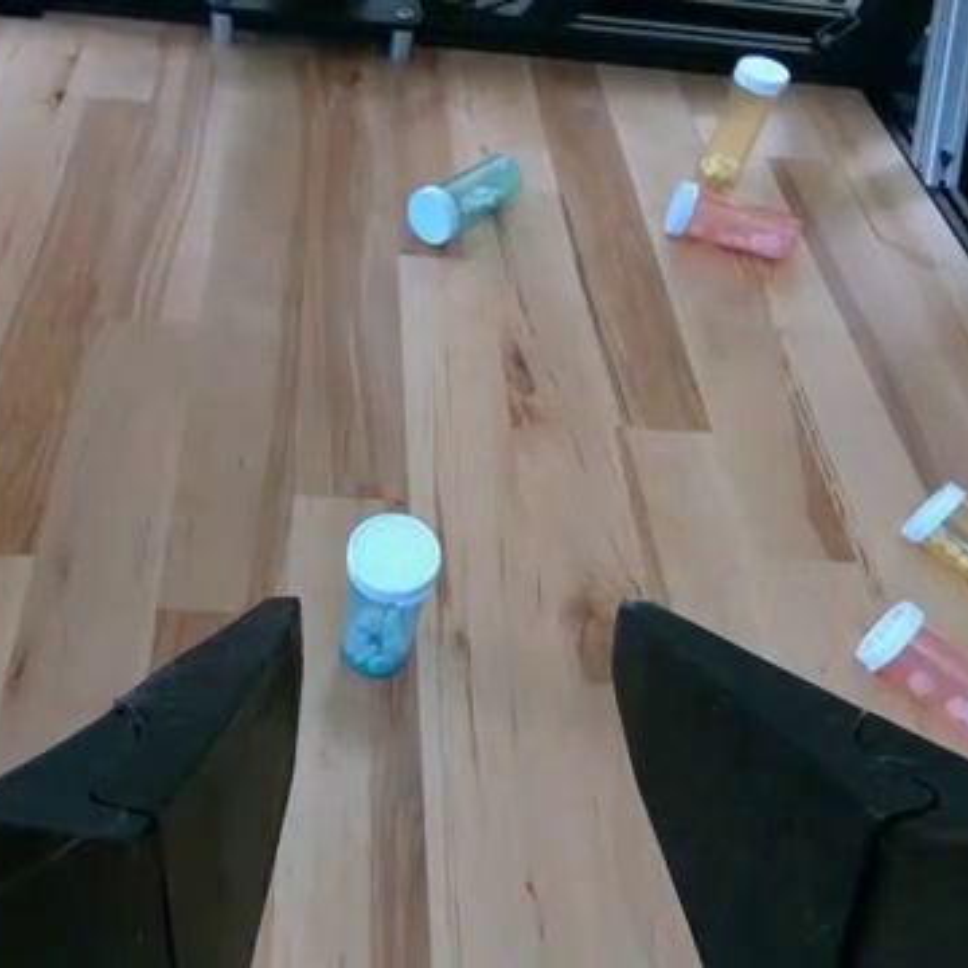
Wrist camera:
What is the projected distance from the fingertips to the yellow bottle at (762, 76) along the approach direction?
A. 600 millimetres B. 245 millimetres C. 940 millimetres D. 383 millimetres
D.
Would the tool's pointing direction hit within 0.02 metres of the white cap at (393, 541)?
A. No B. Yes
A.
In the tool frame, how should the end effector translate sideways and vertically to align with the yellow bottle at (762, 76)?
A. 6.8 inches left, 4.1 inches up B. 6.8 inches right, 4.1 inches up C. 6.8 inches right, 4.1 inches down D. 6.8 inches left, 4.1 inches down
B.
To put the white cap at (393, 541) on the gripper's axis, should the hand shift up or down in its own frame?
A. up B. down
B.
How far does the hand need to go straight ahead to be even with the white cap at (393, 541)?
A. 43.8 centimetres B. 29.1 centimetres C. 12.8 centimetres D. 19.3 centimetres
C.
